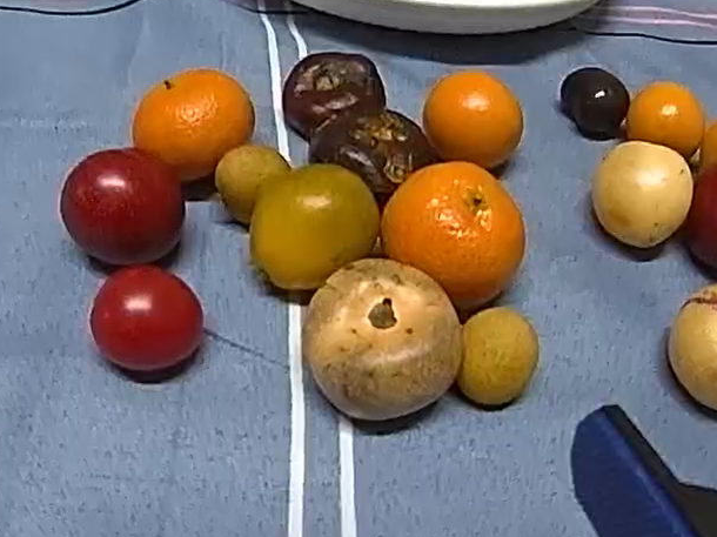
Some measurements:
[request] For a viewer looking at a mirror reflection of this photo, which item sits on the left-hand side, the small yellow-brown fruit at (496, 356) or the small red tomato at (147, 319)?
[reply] The small yellow-brown fruit.
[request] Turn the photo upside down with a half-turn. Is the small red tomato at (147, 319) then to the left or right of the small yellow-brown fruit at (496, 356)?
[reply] Right.
